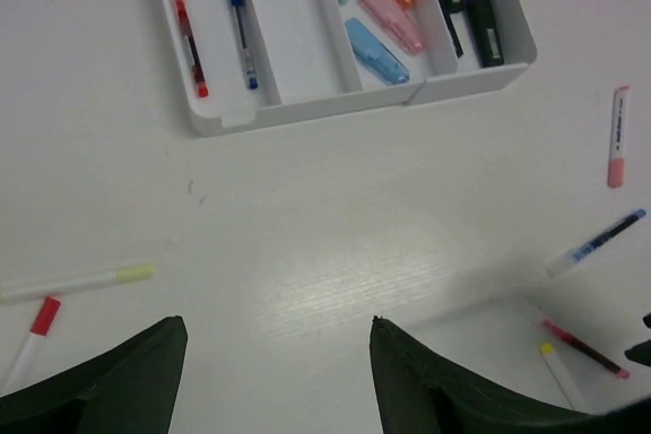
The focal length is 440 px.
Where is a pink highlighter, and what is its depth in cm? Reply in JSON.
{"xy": [398, 22], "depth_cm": 45.3}
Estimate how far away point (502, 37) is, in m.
0.475
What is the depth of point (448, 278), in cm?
43.7
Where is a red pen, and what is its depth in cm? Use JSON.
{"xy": [202, 90], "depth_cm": 40.9}
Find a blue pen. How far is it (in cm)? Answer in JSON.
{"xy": [371, 51], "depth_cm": 43.8}
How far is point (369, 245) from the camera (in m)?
0.426
